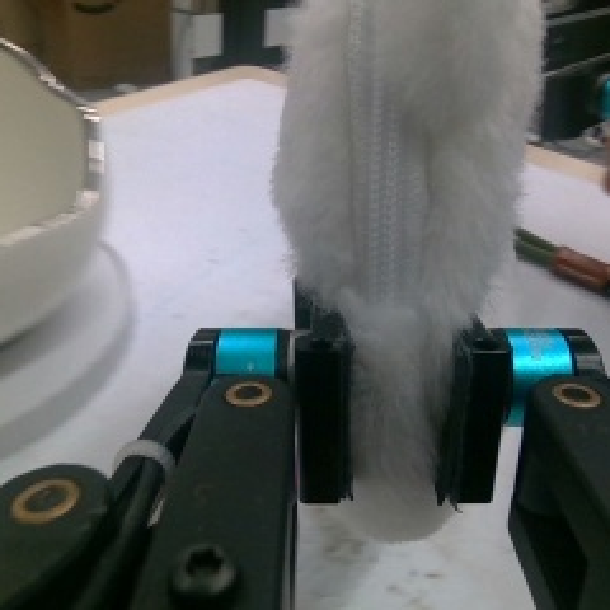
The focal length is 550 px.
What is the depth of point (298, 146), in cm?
8.1
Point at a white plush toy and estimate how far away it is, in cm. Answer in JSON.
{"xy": [415, 69], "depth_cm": 7.4}
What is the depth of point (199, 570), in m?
0.048
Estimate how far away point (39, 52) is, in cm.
243.8
